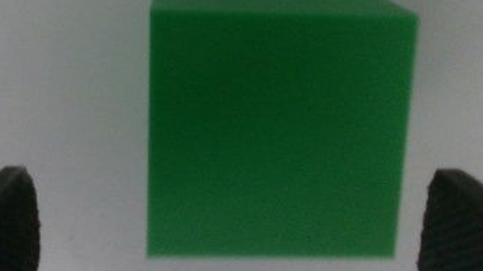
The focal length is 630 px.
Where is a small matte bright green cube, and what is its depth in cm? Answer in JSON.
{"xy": [275, 118], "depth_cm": 11.6}
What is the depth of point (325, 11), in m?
0.115
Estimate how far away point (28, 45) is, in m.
0.162
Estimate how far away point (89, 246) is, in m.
0.174
